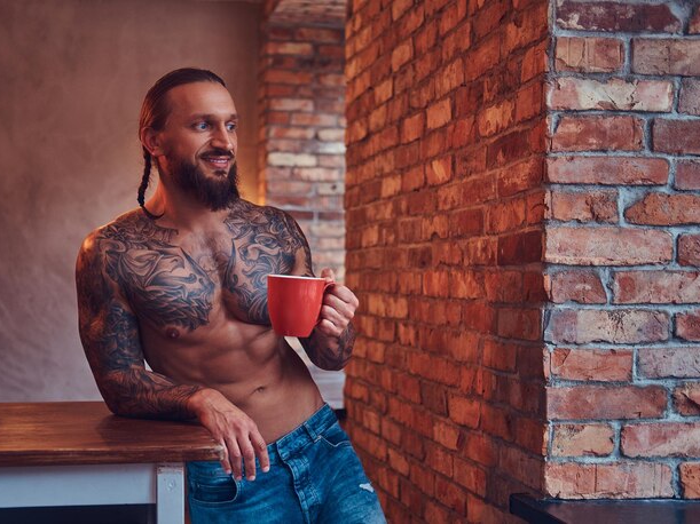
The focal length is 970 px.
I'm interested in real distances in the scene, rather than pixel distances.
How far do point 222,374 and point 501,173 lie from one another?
0.78 m

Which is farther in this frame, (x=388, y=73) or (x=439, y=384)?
(x=388, y=73)

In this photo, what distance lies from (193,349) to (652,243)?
1.02 m

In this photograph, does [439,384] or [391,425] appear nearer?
[439,384]

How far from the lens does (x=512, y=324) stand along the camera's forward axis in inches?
83.8

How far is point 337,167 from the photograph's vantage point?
586 centimetres

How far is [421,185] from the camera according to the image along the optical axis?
2821mm

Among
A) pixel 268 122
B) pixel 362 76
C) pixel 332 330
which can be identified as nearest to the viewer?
pixel 332 330

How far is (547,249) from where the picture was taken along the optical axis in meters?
1.94

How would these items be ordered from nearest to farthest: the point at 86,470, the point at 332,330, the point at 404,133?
the point at 86,470, the point at 332,330, the point at 404,133

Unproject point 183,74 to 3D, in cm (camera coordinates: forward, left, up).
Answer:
(227, 39, 44)

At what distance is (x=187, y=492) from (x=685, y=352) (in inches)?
51.9

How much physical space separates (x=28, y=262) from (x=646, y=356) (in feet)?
15.8

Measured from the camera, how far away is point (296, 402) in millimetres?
2289

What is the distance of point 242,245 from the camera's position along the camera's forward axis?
2269 millimetres

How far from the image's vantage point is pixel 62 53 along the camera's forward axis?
19.6 feet

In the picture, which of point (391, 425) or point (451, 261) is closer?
point (451, 261)

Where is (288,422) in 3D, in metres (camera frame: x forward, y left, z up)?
(2.25, 0.14, -0.37)

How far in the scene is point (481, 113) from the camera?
7.69ft

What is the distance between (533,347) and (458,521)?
0.71 meters

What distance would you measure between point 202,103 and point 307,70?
3.74m

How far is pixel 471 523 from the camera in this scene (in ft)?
7.89

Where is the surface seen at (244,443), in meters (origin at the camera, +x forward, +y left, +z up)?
(1.78, 0.19, -0.33)
